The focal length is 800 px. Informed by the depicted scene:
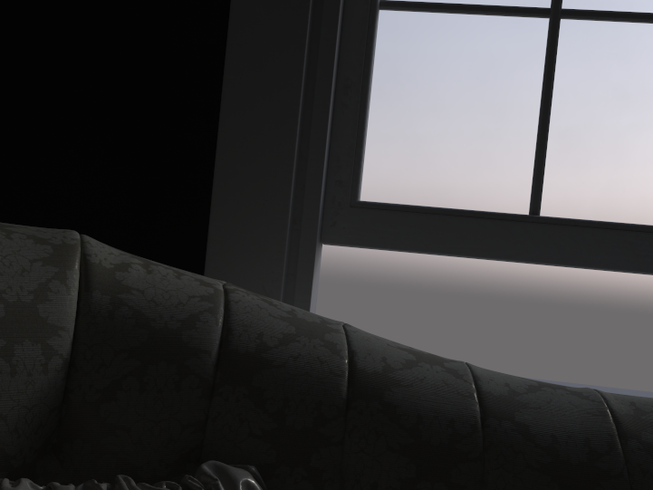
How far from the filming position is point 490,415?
3.97 feet

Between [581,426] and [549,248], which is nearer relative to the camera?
[581,426]

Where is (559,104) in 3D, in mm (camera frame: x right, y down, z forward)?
(513, -308, 1808)

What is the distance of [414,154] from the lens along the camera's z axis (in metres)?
1.84

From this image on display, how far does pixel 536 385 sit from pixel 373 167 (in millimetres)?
717

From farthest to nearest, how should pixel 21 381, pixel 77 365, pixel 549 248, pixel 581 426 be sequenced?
pixel 549 248 → pixel 581 426 → pixel 77 365 → pixel 21 381

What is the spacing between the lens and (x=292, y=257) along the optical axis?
1.80 meters

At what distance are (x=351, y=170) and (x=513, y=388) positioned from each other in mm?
718

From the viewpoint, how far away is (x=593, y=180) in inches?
70.4

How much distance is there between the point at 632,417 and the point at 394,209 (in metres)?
0.75

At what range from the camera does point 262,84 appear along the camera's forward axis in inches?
70.1

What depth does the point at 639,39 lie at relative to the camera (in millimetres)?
1795

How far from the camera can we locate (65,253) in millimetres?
1201

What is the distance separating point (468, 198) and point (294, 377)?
0.78 meters

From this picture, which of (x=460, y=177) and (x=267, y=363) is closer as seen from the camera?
(x=267, y=363)

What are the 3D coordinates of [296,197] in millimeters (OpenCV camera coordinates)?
(-67, -105, 1804)

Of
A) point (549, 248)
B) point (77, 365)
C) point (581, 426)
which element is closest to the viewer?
point (77, 365)

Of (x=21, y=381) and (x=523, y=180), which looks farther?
(x=523, y=180)

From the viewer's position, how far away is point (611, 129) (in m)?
1.79

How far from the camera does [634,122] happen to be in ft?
5.86

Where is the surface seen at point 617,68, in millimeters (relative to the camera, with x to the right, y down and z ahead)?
(634, -384, 1797)

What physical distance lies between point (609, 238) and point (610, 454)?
2.25 feet

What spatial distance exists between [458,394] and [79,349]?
57cm
